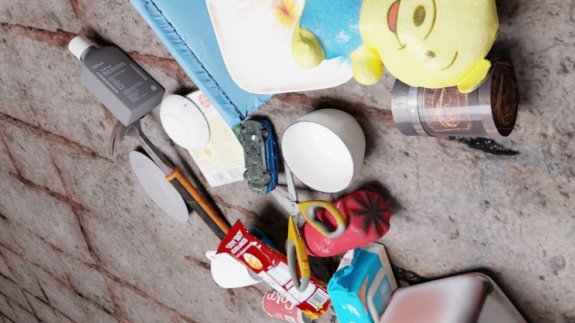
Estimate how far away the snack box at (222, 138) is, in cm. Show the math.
Edges: (187, 95), (239, 181)
Real size across the line of sight ≈ 16.9 cm
Size in pixels = √((239 - 187)² + (181 - 95)²) = 100 px
Focal length ≈ 540 px
Depth = focal length × real size / size in pixels = 540 × 16.9 / 100 = 91.3 cm
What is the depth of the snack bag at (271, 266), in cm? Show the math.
Edges: (219, 243), (321, 315)
Real size across the line of sight ≈ 21.1 cm
Size in pixels = √((321 - 219)² + (315 - 243)²) = 125 px
Depth = focal length × real size / size in pixels = 540 × 21.1 / 125 = 91.2 cm
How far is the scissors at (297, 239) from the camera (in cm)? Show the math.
Edges: (284, 159), (310, 275)
Real size across the line of sight ≈ 17.6 cm
Size in pixels = √((310 - 284)² + (275 - 159)²) = 119 px
Depth = focal length × real size / size in pixels = 540 × 17.6 / 119 = 79.9 cm
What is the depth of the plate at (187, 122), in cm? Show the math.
Edges: (166, 96), (203, 148)
Real size across the line of sight ≈ 10.5 cm
Size in pixels = √((203 - 166)² + (148 - 96)²) = 64 px
Depth = focal length × real size / size in pixels = 540 × 10.5 / 64 = 88.6 cm
